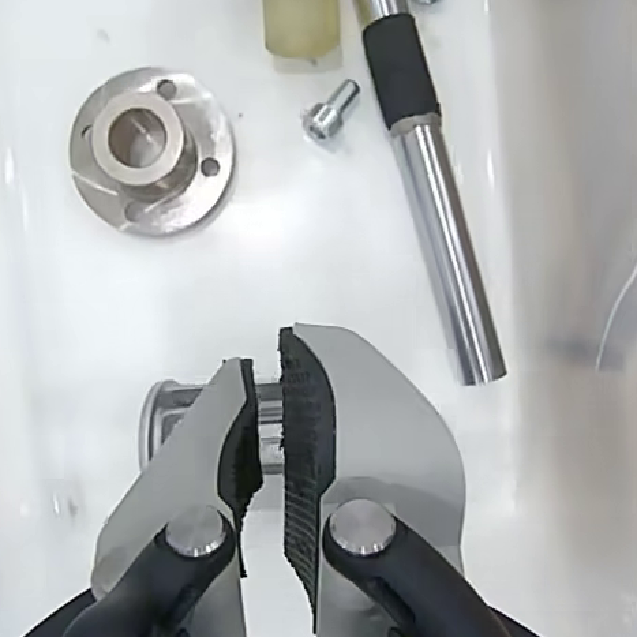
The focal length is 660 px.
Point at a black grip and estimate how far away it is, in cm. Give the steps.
Position in the image: (390, 42)
Edges: (384, 17), (412, 116)
Apparent size = sqrt((412 - 384)^2 + (116 - 17)^2) = 103 px
Physical size ≈ 3.4 cm
Depth = focal length * physical size / apparent size = 660 * 3.4 / 103 = 21.8 cm
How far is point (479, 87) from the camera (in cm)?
23.9
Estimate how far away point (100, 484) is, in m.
0.239
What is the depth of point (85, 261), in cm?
23.8
